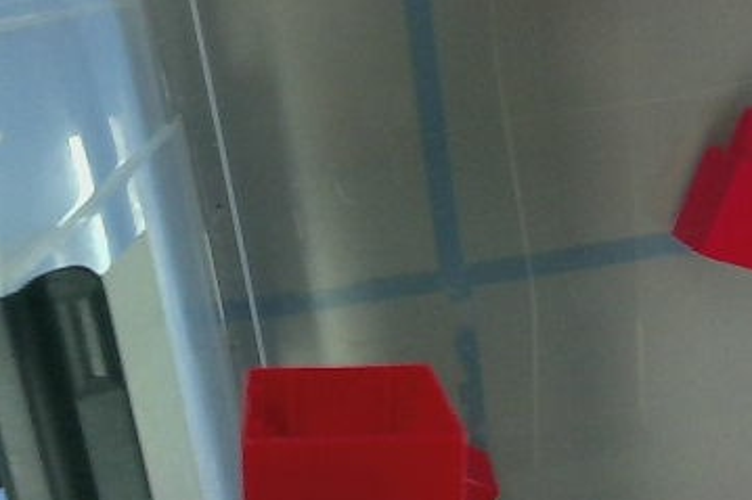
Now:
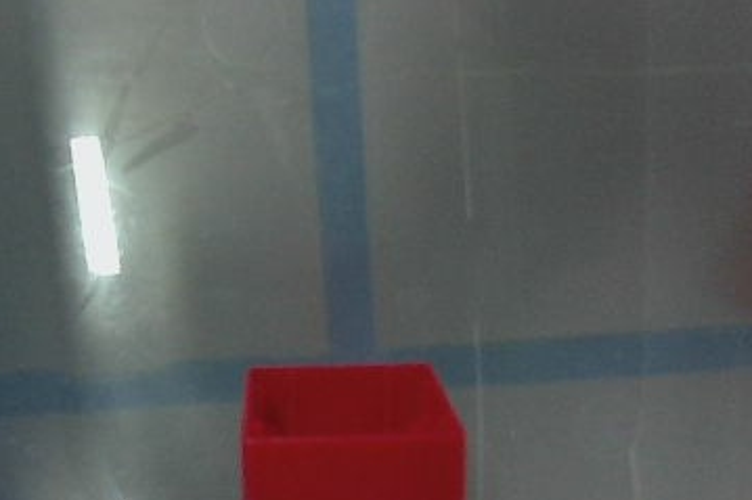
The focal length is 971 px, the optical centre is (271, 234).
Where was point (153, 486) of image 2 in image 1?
[352, 347]
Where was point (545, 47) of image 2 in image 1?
[541, 103]
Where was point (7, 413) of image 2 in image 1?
[273, 315]
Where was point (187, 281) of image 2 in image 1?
[364, 238]
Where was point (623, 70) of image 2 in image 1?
[582, 111]
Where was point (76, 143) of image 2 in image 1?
[303, 173]
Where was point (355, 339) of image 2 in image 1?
[453, 261]
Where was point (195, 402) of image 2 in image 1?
[372, 301]
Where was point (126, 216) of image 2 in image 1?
[330, 208]
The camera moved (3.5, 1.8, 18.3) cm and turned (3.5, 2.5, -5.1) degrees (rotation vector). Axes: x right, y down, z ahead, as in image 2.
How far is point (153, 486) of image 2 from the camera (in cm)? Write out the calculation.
Same point in image 1: (352, 347)
Lens distortion: small
With the camera's turn undone = (352, 347) rotated by (-3.5, -2.5, 5.1) degrees = (297, 412)
Parallax in x = 297 - 153 = 144 px
Pixels from centre = 297 - 271 = 26 px
Depth = (focal length × move right - pixels from centre × move ahead) / parallax = (971 × 3.5 - 26 × 18.3) / 144 = (3398.5 - 475.8) / 144 = 2922.7 / 144 = 20.3 cm
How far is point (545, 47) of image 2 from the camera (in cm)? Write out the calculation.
Same point in image 1: (541, 103)
Lens distortion: small
With the camera's turn undone = (541, 103) rotated by (-3.5, -2.5, 5.1) degrees = (502, 186)
Parallax in y = 186 - 47 = 139 px
Pixels from centre = 186 - 234 = -48 px
Depth = (focal length × move down - pixels from centre × move ahead) / parallax = (971 × 1.8 - (-48) × 18.3) / 139 = (1747.8 - (-878.4)) / 139 = 2626.2 / 139 = 18.9 cm
